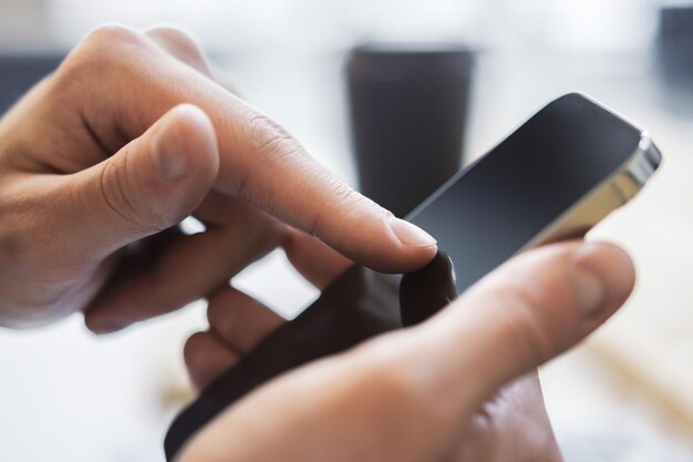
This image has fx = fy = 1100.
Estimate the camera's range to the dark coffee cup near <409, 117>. 704 millimeters
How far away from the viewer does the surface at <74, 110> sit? 480 millimeters
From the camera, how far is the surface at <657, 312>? 627 millimeters
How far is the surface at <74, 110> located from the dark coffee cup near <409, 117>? 275 millimeters
